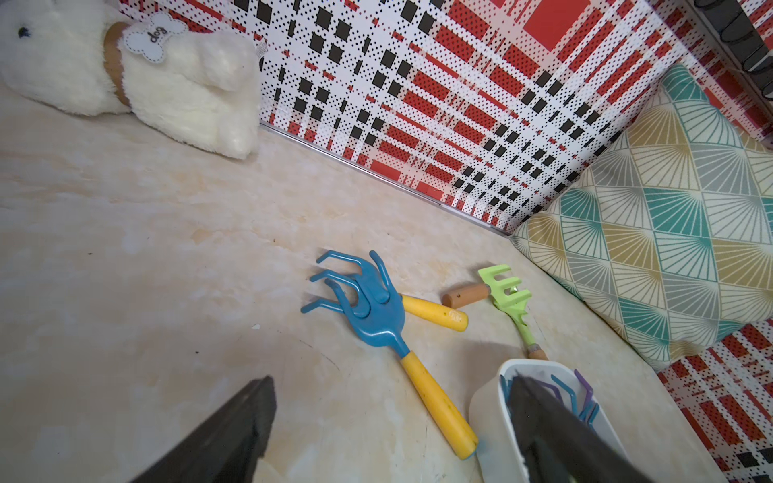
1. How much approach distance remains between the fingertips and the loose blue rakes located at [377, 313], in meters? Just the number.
0.170
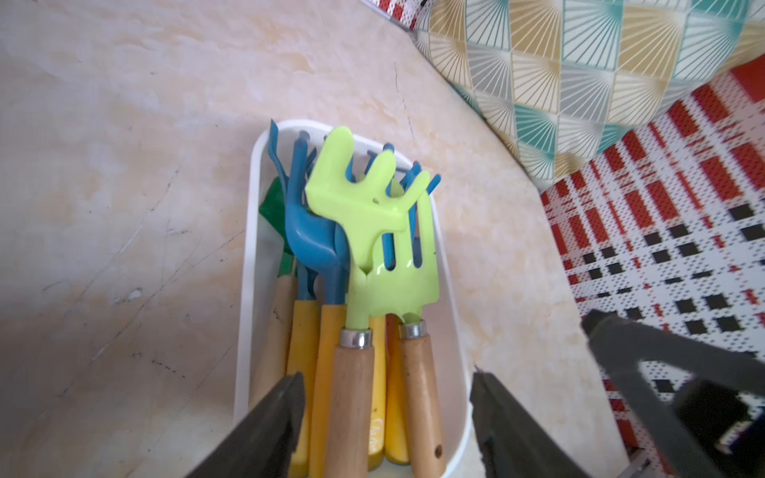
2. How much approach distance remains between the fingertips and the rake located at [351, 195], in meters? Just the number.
0.090
